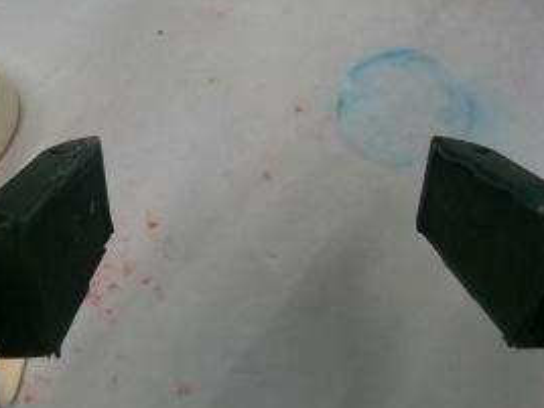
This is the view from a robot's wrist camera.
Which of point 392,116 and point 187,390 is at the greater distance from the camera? point 392,116
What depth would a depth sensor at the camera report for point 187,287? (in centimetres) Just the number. 14.7
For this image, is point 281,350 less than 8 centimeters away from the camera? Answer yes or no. no
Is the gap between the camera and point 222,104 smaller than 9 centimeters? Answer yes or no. no
